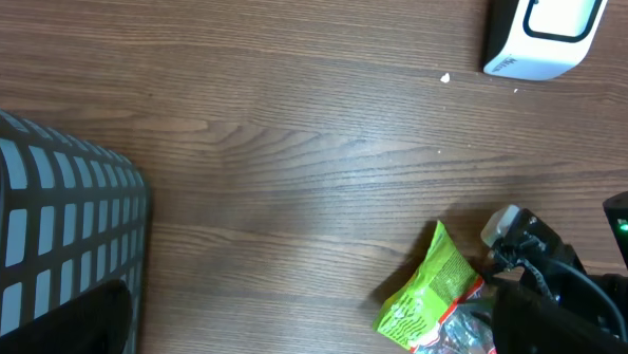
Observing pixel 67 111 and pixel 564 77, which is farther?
pixel 564 77

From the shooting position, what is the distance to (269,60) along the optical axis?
1.330ft

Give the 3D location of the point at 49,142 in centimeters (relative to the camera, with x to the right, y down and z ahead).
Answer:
(-16.3, -2.1, 20.5)

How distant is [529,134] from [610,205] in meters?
0.181

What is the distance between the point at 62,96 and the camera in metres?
0.393

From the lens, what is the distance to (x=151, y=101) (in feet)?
1.306

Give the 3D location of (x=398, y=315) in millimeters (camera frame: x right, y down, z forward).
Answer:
(89, 146, 362)

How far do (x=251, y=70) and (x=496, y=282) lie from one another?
373mm

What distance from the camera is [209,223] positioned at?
1.317 feet

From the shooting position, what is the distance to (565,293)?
29.7cm

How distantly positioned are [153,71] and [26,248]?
28.5 centimetres

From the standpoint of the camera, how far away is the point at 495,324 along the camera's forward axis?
3.49 inches

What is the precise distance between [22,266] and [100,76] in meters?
0.301

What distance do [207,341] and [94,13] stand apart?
16.12 inches

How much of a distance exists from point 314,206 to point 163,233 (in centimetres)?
18.0

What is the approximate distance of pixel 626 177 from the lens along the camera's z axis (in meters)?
0.429

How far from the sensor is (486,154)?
0.420 metres

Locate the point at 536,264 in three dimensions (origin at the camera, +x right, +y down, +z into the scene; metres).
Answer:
(0.194, 0.077, 0.300)

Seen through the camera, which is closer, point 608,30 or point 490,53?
point 490,53

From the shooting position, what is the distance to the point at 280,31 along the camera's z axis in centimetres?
40.6

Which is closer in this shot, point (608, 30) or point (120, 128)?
point (120, 128)
